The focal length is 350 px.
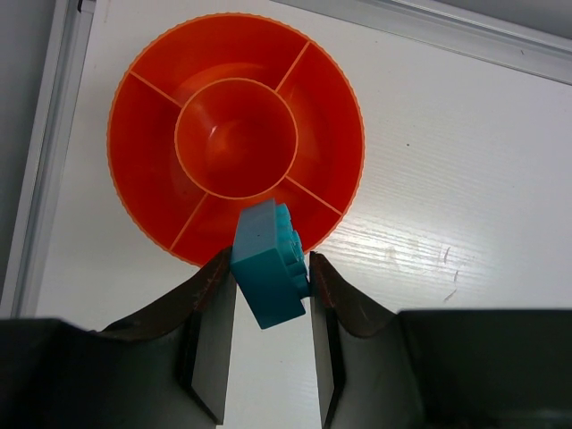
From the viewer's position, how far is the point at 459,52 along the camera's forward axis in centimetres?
30.7

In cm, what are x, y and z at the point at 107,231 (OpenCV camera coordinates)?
(-15.0, 1.3, 28.7)

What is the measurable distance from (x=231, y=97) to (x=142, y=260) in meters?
0.163

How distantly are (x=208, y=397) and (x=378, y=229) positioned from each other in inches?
9.57

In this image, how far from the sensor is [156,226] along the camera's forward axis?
20.8 centimetres

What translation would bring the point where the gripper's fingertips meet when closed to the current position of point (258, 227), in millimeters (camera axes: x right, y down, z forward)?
(-7, -13, 5)

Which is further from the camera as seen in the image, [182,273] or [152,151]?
[182,273]

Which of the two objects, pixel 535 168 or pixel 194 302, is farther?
pixel 535 168

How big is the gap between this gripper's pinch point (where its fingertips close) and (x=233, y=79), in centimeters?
9.1

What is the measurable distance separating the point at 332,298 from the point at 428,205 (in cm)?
25.0

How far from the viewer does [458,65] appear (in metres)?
0.306

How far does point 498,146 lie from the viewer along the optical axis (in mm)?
314

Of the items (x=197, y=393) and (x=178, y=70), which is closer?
(x=197, y=393)

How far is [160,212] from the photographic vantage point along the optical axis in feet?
0.727

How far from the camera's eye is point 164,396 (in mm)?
62

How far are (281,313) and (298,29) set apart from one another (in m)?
0.246

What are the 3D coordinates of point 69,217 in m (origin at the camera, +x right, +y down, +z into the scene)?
(-0.180, 0.002, 0.283)

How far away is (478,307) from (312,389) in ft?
0.559

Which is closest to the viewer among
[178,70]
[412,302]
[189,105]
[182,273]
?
[189,105]

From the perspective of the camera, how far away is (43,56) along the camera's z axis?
1.061ft

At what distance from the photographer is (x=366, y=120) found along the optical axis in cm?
30.2

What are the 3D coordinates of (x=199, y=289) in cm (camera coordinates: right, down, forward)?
(-2.6, 2.1, 10.0)

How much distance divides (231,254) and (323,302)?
0.200ft

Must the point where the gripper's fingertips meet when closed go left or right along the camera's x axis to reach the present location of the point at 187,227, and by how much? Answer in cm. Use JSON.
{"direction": "left", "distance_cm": 5.3}

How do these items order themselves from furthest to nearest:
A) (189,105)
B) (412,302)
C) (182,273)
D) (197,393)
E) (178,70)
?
1. (412,302)
2. (182,273)
3. (178,70)
4. (189,105)
5. (197,393)

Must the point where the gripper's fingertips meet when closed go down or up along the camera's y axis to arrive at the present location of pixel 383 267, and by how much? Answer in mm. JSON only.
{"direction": "down", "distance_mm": 28}

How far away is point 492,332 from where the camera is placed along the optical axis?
0.033 m
